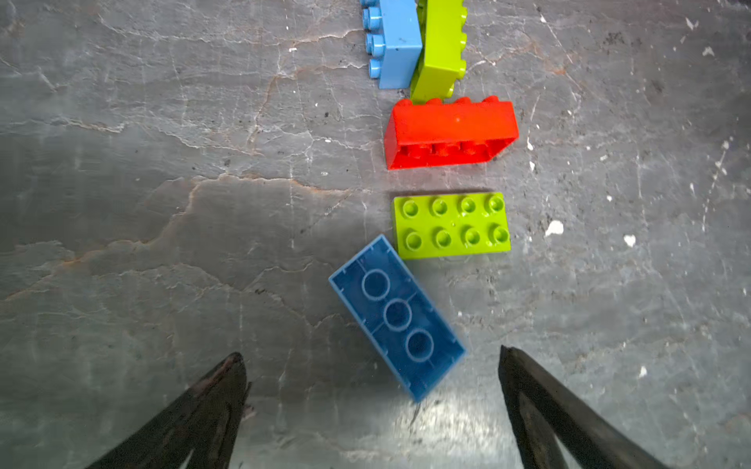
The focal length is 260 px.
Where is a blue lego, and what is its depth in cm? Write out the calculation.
Position in the image: (376, 287)
Edges: (370, 339), (427, 298)
Size in pixels = √((427 − 370)² + (339 − 298)²) = 70 px
Actual size ≈ 3.1 cm
Depth = focal length × actual size ÷ size in pixels = 260 × 3.1 ÷ 70 = 11.5 cm
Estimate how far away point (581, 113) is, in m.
0.181
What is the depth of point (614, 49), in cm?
19.6
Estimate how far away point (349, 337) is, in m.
0.136
